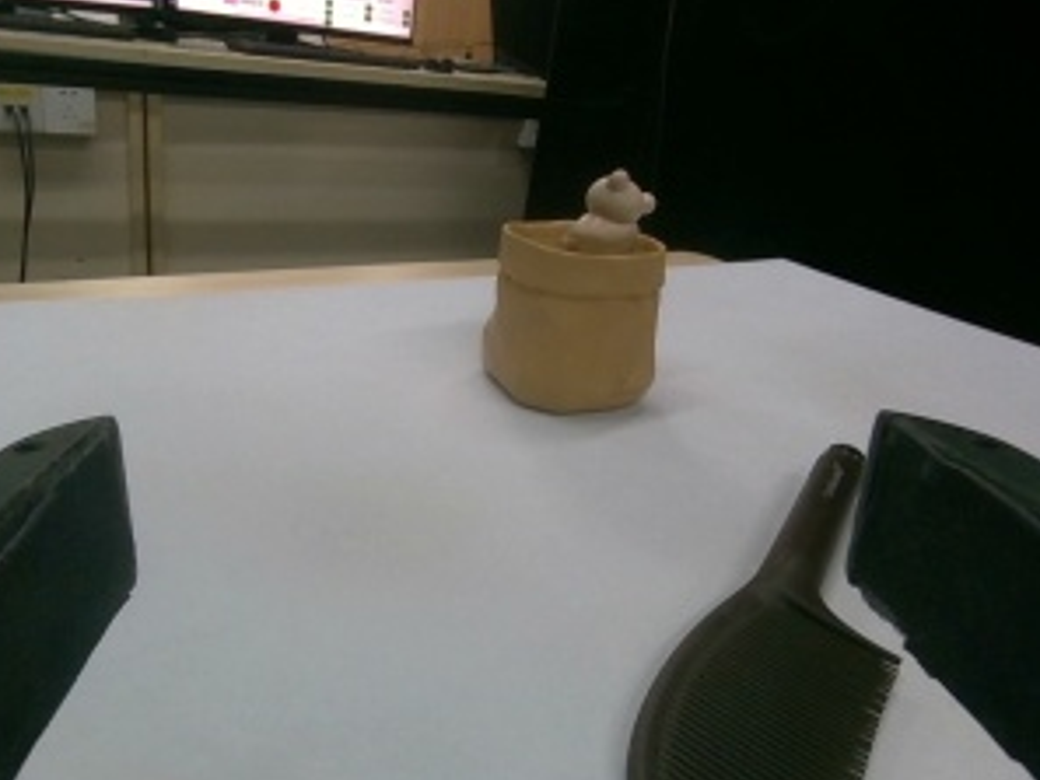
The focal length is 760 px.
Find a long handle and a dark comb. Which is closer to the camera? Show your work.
Long handle: pixel (793, 571), depth ≈ 24.5 cm
Dark comb: pixel (754, 725), depth ≈ 19.4 cm
Compare the depths: 19.4 < 24.5
Closer to the camera: dark comb
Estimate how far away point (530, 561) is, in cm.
25.5
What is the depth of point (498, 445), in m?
0.324
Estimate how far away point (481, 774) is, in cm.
18.0
